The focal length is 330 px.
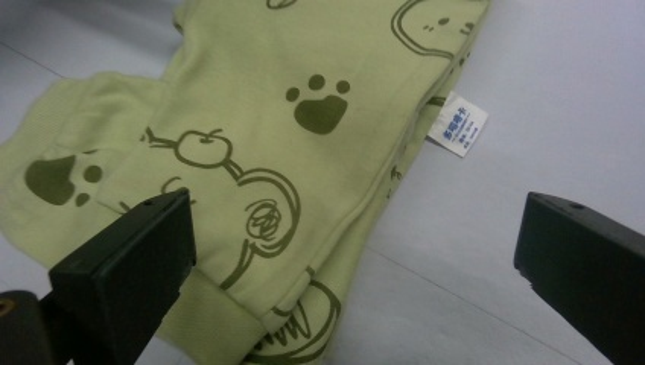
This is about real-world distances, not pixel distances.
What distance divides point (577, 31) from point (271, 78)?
160 millimetres

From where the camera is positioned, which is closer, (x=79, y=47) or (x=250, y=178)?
(x=250, y=178)

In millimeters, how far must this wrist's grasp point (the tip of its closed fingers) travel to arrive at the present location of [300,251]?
24

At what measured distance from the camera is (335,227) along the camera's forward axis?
113 mm

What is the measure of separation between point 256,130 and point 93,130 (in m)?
0.07

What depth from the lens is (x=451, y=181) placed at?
0.15 m

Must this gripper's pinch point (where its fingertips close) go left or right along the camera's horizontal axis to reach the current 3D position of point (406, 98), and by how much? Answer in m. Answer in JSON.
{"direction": "right", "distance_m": 0.023}

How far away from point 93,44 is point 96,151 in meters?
0.09

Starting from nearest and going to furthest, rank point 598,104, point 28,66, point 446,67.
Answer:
point 446,67 < point 598,104 < point 28,66

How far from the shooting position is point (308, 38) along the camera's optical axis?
0.491 feet

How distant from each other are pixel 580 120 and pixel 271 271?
15.7 centimetres

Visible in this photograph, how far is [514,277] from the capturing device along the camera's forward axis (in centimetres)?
13.5

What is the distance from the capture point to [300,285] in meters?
0.10

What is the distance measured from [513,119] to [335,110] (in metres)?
0.09

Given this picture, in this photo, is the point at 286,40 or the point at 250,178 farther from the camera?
the point at 286,40

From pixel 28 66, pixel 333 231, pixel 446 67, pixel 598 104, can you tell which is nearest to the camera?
pixel 333 231

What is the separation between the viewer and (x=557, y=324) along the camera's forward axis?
0.13 m

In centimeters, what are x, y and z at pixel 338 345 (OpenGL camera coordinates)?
(0.7, -6.5, -13.0)

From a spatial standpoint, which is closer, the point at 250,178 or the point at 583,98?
the point at 250,178

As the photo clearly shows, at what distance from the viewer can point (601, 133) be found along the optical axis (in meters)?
0.15

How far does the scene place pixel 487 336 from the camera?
0.13 meters

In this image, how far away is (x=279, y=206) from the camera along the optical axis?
0.406ft

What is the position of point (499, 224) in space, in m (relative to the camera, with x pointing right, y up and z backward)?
(0.077, -0.018, -0.142)

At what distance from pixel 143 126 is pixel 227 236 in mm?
67

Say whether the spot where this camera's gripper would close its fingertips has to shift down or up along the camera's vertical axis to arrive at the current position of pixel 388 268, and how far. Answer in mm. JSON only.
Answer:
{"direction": "down", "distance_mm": 30}

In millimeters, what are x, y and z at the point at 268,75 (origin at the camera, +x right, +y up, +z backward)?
(-24, 48, -147)

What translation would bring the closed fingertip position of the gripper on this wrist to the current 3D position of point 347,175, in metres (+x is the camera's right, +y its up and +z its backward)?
(0.001, 0.009, -0.011)
